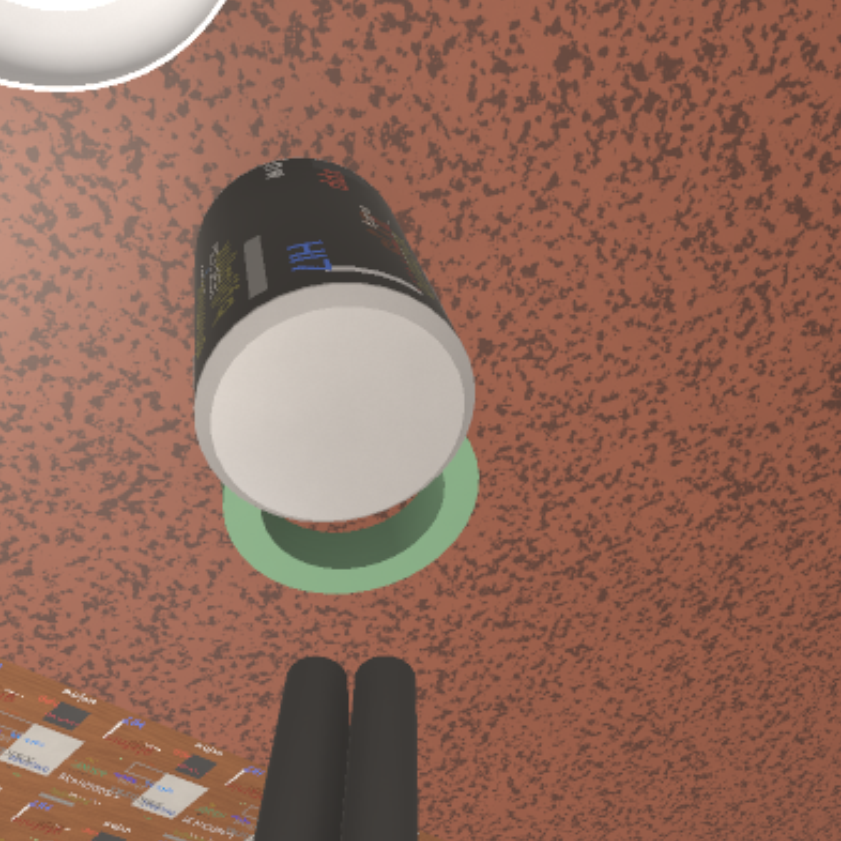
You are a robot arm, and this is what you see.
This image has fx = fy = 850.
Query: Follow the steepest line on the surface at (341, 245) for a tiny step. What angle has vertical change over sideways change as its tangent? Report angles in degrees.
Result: 90 degrees.
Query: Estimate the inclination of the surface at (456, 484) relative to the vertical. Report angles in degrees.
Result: 89 degrees.
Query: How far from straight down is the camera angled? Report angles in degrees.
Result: 36 degrees.
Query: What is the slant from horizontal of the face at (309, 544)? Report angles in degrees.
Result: 90 degrees.
